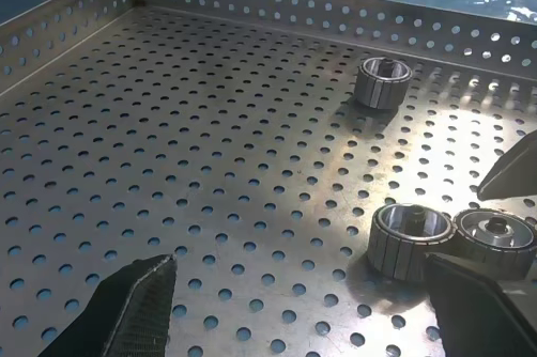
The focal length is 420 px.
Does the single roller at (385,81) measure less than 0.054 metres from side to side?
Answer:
yes
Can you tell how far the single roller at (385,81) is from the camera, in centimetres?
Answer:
The depth is 27.6 centimetres.
